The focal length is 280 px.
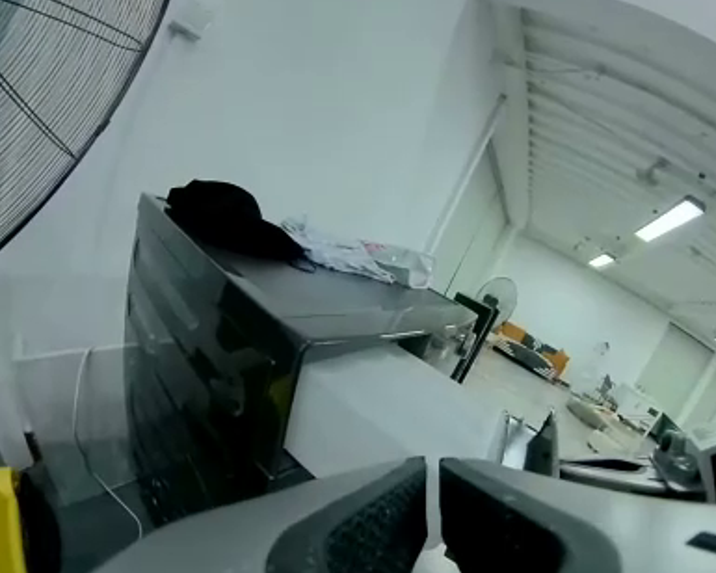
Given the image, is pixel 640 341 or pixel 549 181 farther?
pixel 640 341

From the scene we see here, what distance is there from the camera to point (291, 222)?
0.52 m

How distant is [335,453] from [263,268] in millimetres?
216

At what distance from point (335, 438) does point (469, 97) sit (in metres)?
2.18

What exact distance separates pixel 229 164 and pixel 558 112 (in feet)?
8.88

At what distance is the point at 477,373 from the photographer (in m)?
3.59

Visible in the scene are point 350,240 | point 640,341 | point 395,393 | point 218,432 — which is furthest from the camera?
point 640,341

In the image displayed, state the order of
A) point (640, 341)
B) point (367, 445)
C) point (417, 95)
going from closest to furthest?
point (367, 445) → point (417, 95) → point (640, 341)

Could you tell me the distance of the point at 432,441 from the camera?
18.8 cm

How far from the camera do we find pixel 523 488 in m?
0.06

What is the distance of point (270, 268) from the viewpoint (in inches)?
13.55

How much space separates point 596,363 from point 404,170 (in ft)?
18.73

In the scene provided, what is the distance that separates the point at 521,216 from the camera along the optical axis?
462.4 cm

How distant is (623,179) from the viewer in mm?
2036

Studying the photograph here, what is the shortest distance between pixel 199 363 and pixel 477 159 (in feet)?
8.13

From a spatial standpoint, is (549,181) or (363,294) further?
(549,181)

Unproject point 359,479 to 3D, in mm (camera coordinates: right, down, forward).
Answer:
(-2, 63, 82)

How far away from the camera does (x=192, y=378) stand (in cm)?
29.8

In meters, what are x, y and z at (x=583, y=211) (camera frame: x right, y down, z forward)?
(3.134, -1.196, 3.164)

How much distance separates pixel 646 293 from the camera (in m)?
3.64

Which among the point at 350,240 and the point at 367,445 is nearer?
the point at 367,445

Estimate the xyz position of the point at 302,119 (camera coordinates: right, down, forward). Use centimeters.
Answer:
(-21.4, -58.1, 95.1)

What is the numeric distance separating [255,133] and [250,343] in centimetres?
85.2
